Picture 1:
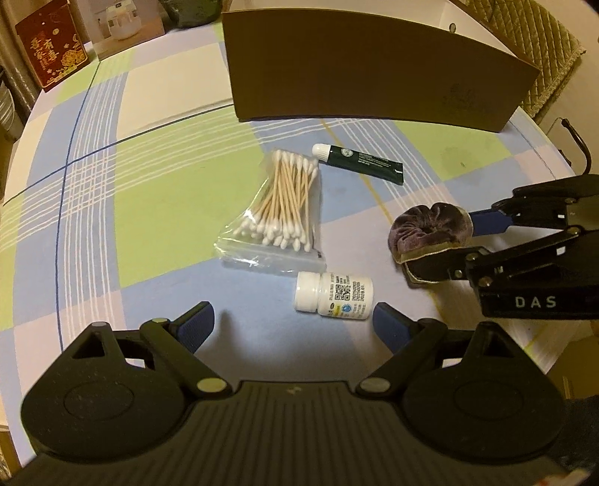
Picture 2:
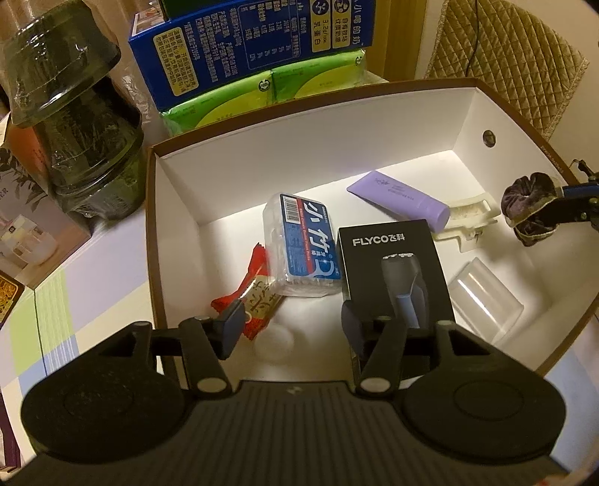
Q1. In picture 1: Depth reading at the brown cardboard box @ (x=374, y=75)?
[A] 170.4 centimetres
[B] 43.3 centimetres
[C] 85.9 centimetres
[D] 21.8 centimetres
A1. [D] 21.8 centimetres

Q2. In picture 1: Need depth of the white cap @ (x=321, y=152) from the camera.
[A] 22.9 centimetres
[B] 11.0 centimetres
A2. [A] 22.9 centimetres

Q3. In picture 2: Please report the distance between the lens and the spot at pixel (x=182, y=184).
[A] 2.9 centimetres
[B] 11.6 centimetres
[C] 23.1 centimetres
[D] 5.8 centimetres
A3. [C] 23.1 centimetres

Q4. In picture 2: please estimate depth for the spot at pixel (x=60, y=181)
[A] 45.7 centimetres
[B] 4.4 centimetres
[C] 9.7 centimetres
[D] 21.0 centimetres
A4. [D] 21.0 centimetres

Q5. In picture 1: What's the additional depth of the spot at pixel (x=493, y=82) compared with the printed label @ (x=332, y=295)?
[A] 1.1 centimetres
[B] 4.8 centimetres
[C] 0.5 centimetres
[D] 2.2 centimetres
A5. [B] 4.8 centimetres

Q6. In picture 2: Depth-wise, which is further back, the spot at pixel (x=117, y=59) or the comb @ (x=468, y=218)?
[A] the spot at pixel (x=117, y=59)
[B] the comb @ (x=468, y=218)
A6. [B] the comb @ (x=468, y=218)

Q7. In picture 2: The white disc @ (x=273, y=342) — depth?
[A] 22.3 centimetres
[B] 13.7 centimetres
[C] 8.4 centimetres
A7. [A] 22.3 centimetres

